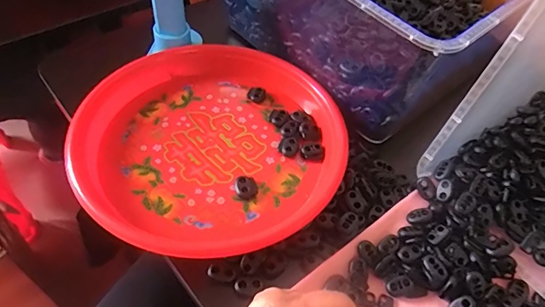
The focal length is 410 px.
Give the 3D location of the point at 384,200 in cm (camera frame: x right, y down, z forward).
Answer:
(9.9, 4.2, 36.5)

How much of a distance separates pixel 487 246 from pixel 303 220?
151mm

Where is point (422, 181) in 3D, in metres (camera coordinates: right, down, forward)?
(0.134, 0.025, 0.367)

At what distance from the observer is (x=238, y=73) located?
43.6cm

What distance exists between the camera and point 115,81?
15.77 inches

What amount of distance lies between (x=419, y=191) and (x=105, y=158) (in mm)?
281

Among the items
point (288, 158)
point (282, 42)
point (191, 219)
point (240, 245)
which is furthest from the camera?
point (282, 42)

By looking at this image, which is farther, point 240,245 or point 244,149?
point 244,149

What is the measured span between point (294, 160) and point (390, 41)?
14.3 centimetres

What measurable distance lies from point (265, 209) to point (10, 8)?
54.4 cm

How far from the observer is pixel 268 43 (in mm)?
451

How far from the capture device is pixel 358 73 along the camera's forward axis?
0.375 metres

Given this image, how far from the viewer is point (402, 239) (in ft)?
1.113

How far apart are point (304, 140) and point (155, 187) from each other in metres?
0.142

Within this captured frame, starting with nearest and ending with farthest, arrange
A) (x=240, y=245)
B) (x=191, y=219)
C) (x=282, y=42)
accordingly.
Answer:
(x=240, y=245) < (x=191, y=219) < (x=282, y=42)

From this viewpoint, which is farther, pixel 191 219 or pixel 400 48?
pixel 400 48

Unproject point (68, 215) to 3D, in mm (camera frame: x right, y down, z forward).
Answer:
(-547, 166, 1105)

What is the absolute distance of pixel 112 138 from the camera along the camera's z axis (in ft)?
1.255

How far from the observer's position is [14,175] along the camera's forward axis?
43.31 inches

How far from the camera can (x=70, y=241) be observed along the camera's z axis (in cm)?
102.2

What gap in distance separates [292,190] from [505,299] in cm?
18.5

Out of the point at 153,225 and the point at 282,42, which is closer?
the point at 153,225

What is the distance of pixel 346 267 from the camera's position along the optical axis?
32.3cm
